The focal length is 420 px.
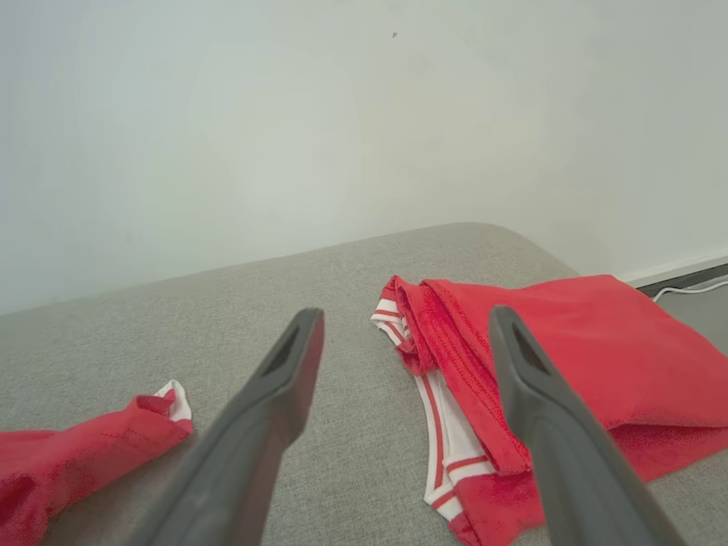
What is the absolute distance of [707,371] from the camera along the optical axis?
206mm

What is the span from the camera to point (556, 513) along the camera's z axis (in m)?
0.065

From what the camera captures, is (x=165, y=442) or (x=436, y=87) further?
(x=436, y=87)

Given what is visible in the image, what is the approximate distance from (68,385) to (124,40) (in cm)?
36.4

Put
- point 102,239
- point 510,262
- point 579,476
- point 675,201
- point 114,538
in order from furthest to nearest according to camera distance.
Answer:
point 675,201 > point 102,239 > point 510,262 > point 114,538 > point 579,476

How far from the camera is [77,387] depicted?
0.964 ft

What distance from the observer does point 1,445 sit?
231 mm

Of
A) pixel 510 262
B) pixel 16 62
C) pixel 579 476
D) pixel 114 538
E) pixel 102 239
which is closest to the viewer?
pixel 579 476

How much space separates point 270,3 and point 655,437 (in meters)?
0.534

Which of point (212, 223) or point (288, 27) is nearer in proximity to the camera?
point (288, 27)

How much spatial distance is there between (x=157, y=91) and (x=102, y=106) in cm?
5.9

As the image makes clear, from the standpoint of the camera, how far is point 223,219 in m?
0.570

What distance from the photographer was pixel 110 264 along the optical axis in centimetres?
56.9

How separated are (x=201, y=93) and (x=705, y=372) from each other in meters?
0.542

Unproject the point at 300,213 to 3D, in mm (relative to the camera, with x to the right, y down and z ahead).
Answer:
(-85, -82, 585)

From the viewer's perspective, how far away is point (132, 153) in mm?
516

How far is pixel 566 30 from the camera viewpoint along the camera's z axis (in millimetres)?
529

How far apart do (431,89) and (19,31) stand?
1.455 feet

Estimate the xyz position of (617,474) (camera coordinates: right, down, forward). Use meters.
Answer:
(0.040, 0.032, 0.060)

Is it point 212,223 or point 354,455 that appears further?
point 212,223

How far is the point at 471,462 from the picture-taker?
198mm

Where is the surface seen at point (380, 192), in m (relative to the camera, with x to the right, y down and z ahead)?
(0.025, -0.115, 0.592)

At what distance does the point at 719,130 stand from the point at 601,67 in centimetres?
29.7
